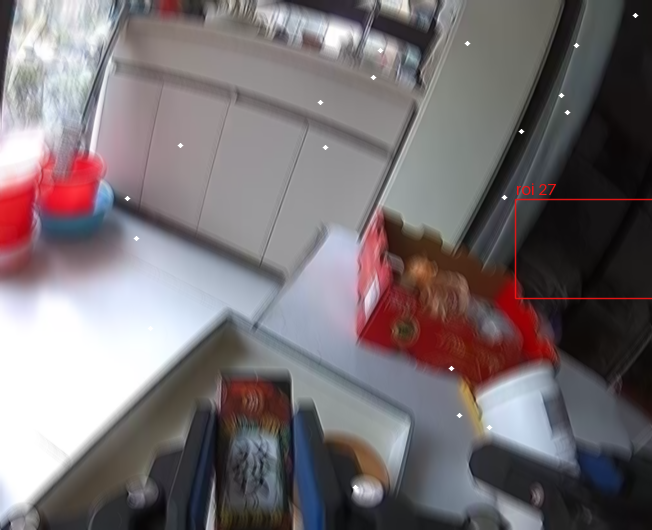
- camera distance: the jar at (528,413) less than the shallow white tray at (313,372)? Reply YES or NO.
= YES
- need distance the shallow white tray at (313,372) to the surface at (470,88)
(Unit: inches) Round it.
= 37
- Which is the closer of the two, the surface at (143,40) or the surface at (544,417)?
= surface at (544,417)
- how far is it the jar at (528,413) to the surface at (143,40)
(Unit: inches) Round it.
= 62
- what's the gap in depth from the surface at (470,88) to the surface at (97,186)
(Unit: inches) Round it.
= 13
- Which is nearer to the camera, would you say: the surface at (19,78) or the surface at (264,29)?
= surface at (19,78)
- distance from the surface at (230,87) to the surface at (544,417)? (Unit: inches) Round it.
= 53
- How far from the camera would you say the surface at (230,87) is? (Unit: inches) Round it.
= 48
